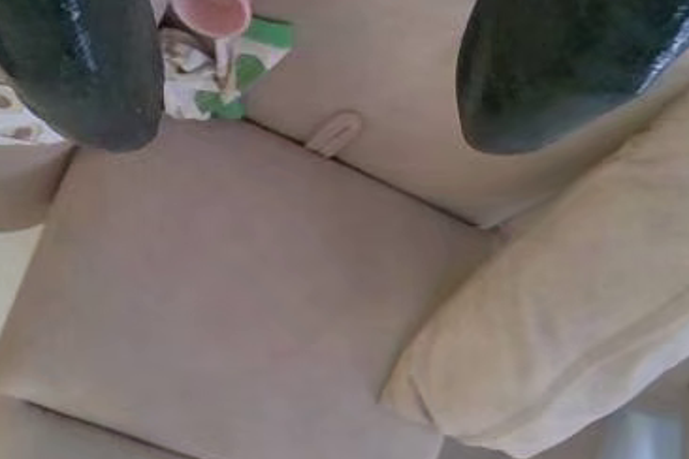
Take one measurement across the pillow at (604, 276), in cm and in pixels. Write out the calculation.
Actual size ≈ 22.8 cm
Opposite edges: (549, 209), (676, 364)
Size in the image = sqrt((676 - 549)^2 + (364 - 209)^2) = 200 px
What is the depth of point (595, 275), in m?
0.792
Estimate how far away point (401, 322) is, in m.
0.986
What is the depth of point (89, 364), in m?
0.891
